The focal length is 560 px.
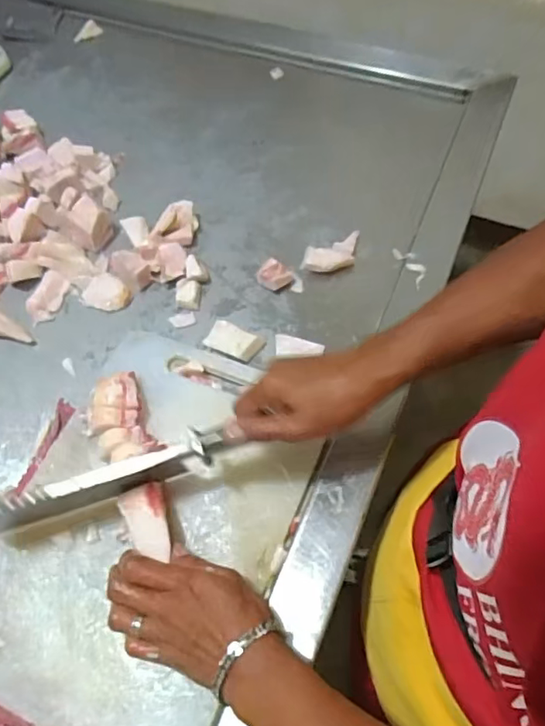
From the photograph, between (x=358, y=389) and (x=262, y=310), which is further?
(x=262, y=310)

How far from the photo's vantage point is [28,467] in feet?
1.749

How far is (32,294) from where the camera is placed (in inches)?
24.53

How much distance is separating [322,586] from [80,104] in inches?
28.90

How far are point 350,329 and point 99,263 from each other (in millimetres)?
293

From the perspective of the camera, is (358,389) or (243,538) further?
(243,538)

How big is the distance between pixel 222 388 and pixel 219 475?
0.094 meters

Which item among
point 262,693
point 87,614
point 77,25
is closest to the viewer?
point 262,693

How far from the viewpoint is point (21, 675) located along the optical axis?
0.437 m

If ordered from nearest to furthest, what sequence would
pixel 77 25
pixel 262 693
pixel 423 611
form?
pixel 262 693 < pixel 423 611 < pixel 77 25

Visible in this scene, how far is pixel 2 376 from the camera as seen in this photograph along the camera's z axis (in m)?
0.576

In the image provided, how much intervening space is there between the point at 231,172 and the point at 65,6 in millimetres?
406

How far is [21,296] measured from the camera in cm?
62.6

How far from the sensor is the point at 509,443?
0.996ft

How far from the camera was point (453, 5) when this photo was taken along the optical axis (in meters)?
1.091

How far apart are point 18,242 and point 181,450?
35.2 cm

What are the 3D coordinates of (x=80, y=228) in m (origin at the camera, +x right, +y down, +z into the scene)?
(-0.219, -0.153, 0.634)

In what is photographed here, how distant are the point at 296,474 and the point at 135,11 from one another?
29.33 inches

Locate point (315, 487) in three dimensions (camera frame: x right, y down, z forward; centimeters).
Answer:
(3.9, 11.2, 50.4)

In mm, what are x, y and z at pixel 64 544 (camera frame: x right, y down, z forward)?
(-180, 157, 483)

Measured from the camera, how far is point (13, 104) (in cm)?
79.4

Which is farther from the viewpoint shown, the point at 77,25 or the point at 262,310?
the point at 77,25

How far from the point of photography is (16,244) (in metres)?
0.627
